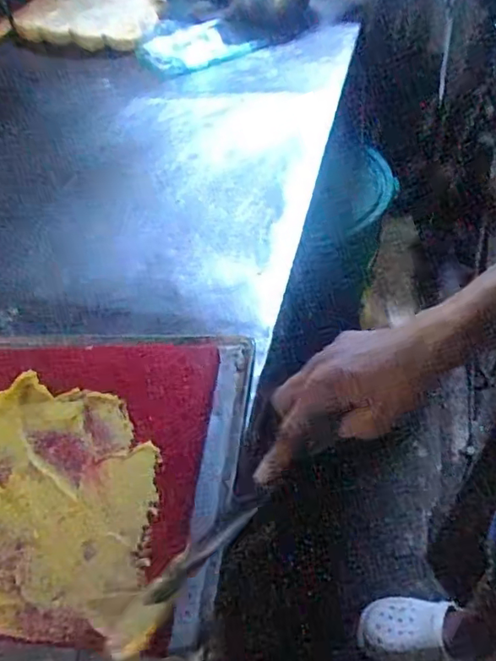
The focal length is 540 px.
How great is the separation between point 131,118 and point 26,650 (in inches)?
32.20

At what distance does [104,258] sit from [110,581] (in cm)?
40.9

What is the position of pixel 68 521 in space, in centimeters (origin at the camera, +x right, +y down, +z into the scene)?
(-14.4, 15.2, 45.5)

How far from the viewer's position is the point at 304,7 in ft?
3.697

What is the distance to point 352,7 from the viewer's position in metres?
1.154

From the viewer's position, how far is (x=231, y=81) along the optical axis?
1017 mm

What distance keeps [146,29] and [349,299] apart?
0.761m

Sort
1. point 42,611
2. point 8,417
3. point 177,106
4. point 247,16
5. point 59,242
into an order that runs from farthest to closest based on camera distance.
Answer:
point 247,16
point 177,106
point 59,242
point 8,417
point 42,611

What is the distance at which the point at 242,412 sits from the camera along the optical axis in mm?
533

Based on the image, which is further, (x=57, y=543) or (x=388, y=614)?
(x=388, y=614)

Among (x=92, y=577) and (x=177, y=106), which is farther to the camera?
(x=177, y=106)

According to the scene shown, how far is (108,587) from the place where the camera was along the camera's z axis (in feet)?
1.379

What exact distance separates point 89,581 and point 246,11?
1.216 m

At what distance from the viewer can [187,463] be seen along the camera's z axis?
1.576 feet

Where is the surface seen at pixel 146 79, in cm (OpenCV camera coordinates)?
(-20.3, -50.1, 105.7)

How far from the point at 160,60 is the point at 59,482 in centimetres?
94.3

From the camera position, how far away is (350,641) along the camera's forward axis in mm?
1096

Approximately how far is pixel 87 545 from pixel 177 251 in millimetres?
383

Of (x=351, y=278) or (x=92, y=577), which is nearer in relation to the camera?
(x=92, y=577)

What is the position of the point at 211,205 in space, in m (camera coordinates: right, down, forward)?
(-0.052, -0.181, 0.776)

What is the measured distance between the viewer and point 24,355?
594 mm

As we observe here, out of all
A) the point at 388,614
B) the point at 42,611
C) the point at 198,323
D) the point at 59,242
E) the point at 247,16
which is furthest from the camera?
the point at 247,16

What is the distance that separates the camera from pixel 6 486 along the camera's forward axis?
1.585ft
